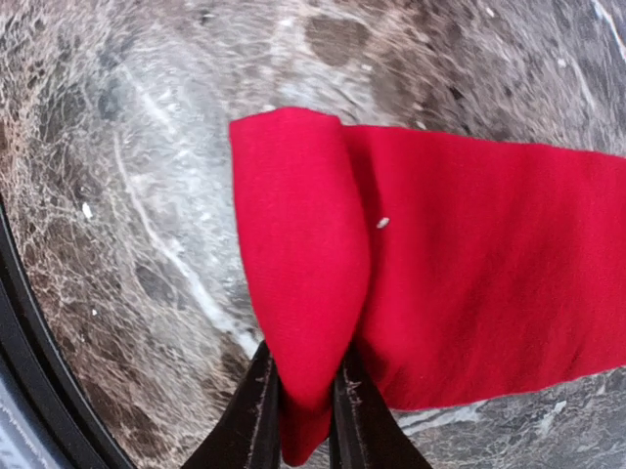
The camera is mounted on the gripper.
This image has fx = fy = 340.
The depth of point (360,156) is 76 mm.
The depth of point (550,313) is 82 mm.
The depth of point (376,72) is 79 mm.
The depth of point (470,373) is 86 mm.
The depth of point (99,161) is 86 mm.
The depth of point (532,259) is 80 mm.
